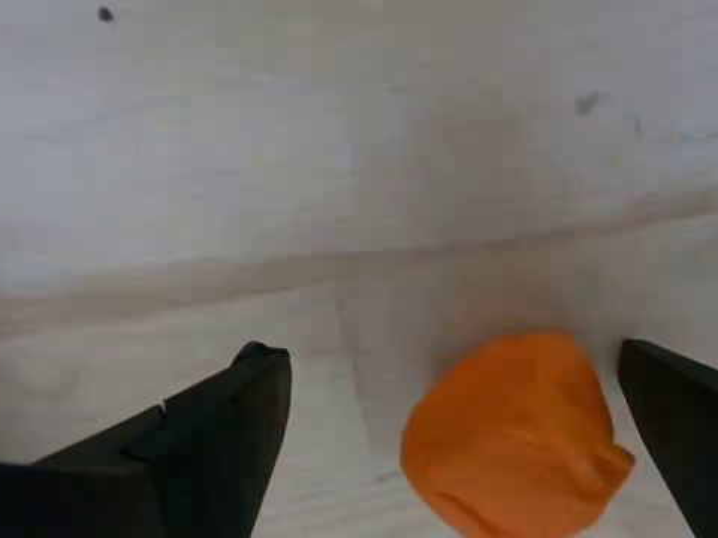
[INFO] d(the small orange ball located at <516, 434>, pixel <222, 54>) (millimeters): 97
[INFO] the small orange ball located at <516, 434> depth (millimeters): 86
[INFO] depth to pixel <416, 295> (millimeters): 110
